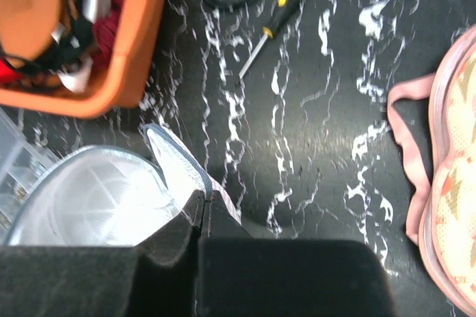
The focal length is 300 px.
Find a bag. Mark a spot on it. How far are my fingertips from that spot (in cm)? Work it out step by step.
Where the fingertips would meet: pixel (205, 196), depth ≈ 14.9 cm
Bag: pixel (459, 214), depth ≈ 28.5 cm
Forward = object depth - fingertip depth = 28.5 - 14.9 = 13.6 cm
Right of the fingertips ≈ 23.9 cm
Down from the fingertips ≈ 3.4 cm
Straight-line distance = √(forward² + right² + down²) = √(13.6² + 23.9² + 3.4²) = 27.7 cm
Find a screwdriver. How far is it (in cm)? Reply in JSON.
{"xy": [270, 30], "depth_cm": 36.3}
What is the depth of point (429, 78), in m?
0.32
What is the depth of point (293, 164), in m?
0.36
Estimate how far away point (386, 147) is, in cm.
33.2
